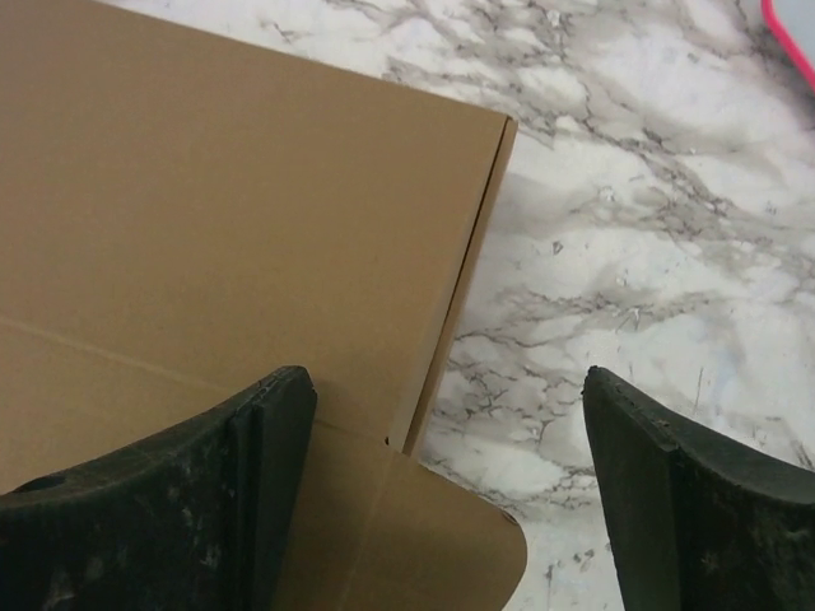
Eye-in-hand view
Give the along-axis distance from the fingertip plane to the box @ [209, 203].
7.2 cm
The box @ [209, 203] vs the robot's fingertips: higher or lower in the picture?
higher
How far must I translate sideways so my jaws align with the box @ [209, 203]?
8.5 cm left
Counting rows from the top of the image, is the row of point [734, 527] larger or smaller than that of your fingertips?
larger
